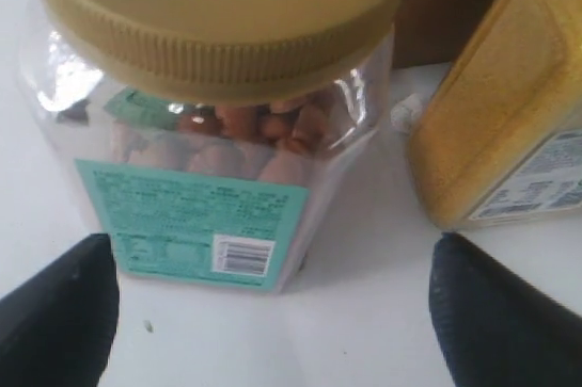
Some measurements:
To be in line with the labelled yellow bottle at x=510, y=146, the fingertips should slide 8.5 centimeters right.
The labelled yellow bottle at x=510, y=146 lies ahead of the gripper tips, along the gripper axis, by 7.5 centimeters.
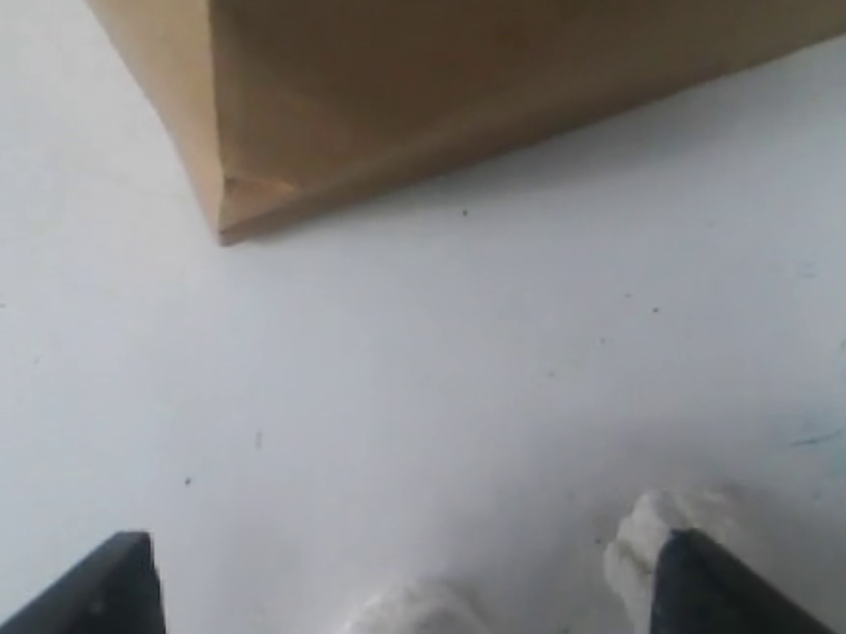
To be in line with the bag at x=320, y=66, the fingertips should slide 1.1 centimeters left.
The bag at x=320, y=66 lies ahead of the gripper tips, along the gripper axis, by 1.8 centimeters.
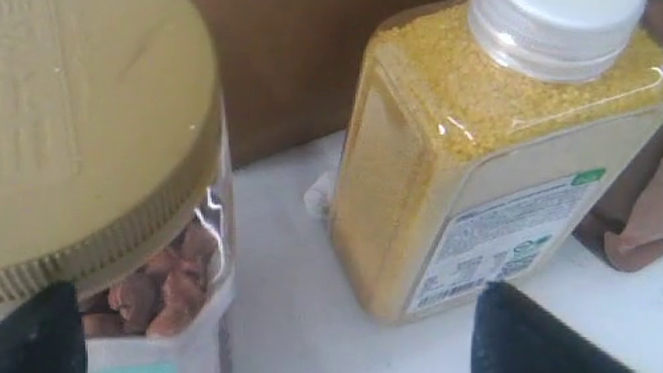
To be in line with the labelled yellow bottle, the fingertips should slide 6.1 centimeters right.
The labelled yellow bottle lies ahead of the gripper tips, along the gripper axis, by 6.7 centimeters.
